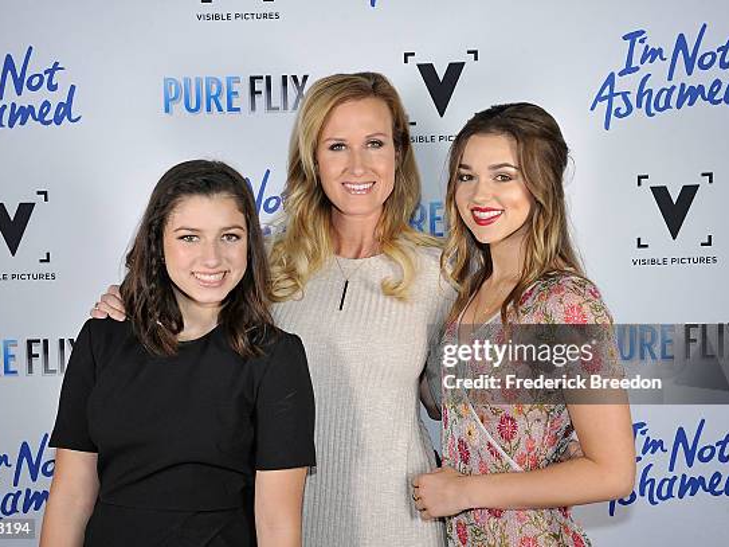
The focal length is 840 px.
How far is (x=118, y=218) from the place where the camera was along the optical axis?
8.05 feet

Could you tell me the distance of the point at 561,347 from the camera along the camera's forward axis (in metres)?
1.43

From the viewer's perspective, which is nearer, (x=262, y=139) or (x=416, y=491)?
(x=416, y=491)

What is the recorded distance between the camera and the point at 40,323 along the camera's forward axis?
247cm

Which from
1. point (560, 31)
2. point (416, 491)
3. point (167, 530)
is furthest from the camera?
point (560, 31)

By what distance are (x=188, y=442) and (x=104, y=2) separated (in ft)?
5.25

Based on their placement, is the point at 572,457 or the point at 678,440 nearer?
the point at 572,457

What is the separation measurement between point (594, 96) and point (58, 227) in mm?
1593

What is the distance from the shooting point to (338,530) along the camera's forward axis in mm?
1712

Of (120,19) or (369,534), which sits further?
(120,19)

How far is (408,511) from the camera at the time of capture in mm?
1690

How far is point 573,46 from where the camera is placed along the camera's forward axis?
7.84 ft

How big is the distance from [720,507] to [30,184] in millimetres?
2209

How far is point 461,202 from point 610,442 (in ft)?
1.76

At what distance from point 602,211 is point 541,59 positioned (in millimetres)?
465

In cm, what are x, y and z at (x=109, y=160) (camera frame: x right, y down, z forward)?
(-75, -33, 245)

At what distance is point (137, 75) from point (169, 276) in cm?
118

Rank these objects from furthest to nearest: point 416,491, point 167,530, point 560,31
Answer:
point 560,31, point 416,491, point 167,530

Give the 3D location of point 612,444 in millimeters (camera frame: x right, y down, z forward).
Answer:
(418, 287, 1421)

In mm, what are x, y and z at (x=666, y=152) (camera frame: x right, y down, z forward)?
(858, -343, 2399)

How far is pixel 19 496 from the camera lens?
250 centimetres

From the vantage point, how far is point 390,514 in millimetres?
1686

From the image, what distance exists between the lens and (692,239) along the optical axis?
2.40m
